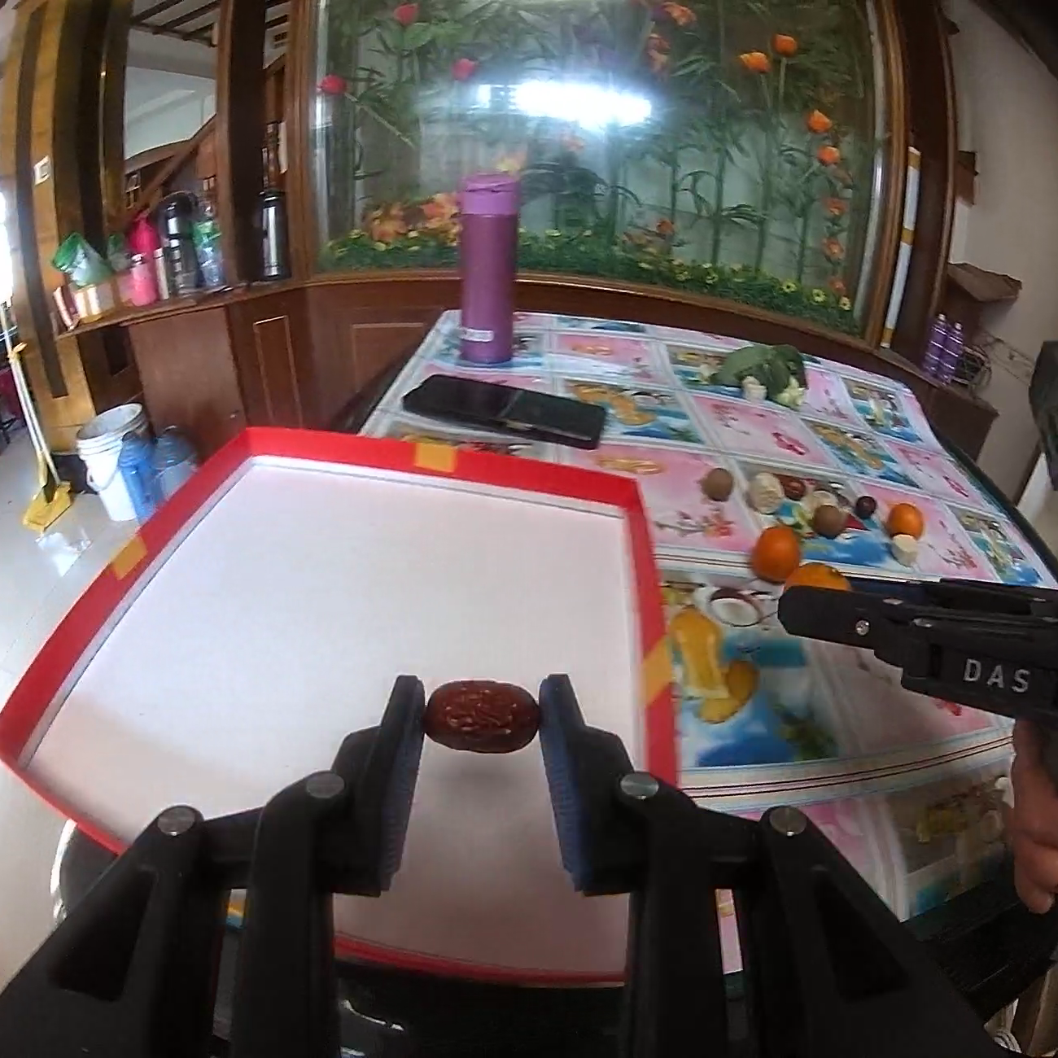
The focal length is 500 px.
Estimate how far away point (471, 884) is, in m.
0.14
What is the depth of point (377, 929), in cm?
12.7
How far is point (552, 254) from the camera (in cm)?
123.7
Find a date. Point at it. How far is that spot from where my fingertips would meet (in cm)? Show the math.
Where the fingertips would meet: pixel (478, 691), depth ≈ 13.1 cm
Date: pixel (483, 717), depth ≈ 11.4 cm
Ahead = object depth - fingertip depth = 11.4 - 13.1 = -1.7 cm
Right of the fingertips ≈ 0.1 cm
Down from the fingertips ≈ 0.2 cm
Straight-line distance = √(ahead² + right² + down²) = √((-1.7)² + 0.1² + 0.2²) = 1.7 cm
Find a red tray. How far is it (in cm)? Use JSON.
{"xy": [638, 522], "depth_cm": 27.1}
